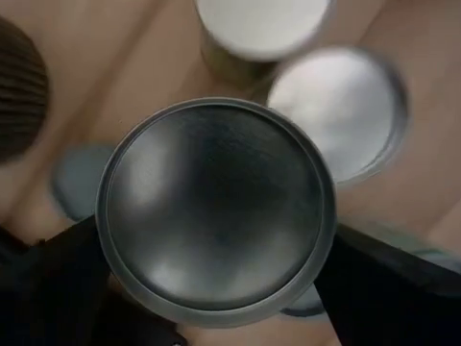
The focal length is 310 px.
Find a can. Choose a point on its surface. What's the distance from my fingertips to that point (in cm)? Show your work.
Where the fingertips would meet: at (214, 230), depth ≈ 11.0 cm
Can: at (214, 206), depth ≈ 8.9 cm
Forward = object depth - fingertip depth = 8.9 - 11.0 = -2.1 cm
Right of the fingertips ≈ -0.2 cm
Down from the fingertips ≈ -1.0 cm
Distance = √(forward² + right² + down²) = √((-2.1)² + (-0.2)² + (-1.0)²) = 2.3 cm
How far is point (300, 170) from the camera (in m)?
0.087
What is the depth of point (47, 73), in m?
0.253
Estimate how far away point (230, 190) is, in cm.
8.9
